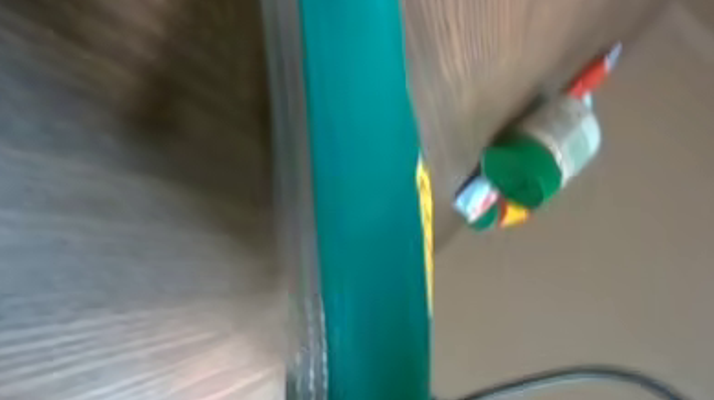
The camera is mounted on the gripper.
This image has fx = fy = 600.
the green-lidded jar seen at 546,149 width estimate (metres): 0.062
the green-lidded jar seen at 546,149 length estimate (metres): 0.098
